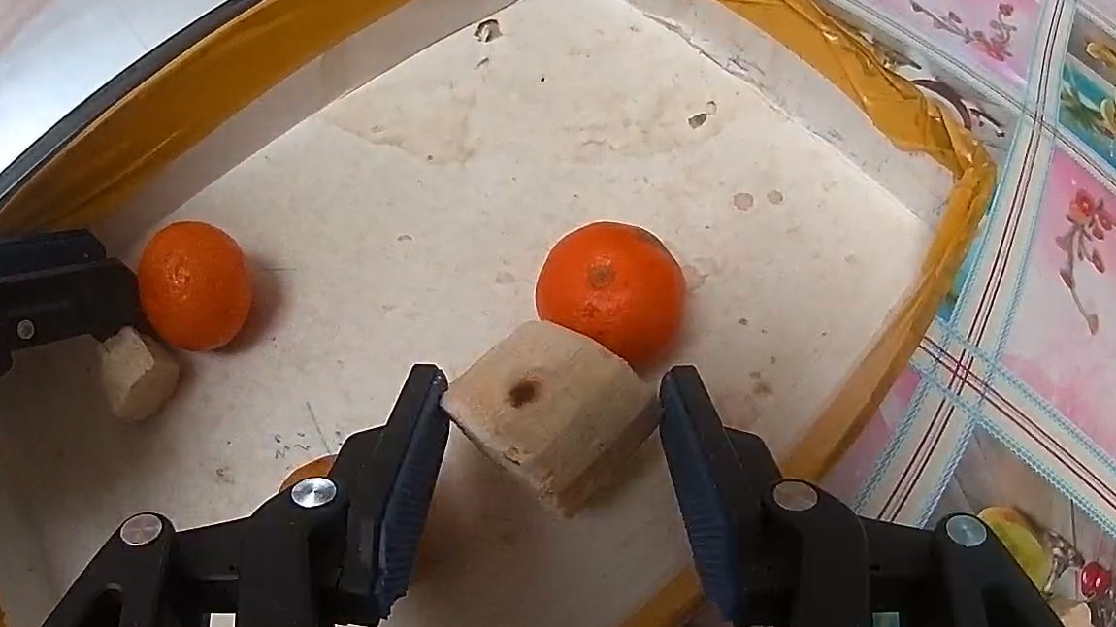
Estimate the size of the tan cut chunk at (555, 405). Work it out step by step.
Physical size ≈ 2.8 cm
Endpoints: (504, 467), (604, 348)
Size in the image = √((604 − 504)² + (467 − 348)²) = 155 px
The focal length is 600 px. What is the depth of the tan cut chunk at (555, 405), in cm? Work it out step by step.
Depth = focal length × physical size / size in the image = 600 × 2.8 / 155 = 10.8 cm
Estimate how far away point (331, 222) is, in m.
0.175
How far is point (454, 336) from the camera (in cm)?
15.4
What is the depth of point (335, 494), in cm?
7.6
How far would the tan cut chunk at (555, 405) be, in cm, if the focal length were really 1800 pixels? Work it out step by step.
Depth = focal length × physical size / size in the image = 1800 × 2.8 / 155 = 32.5 cm
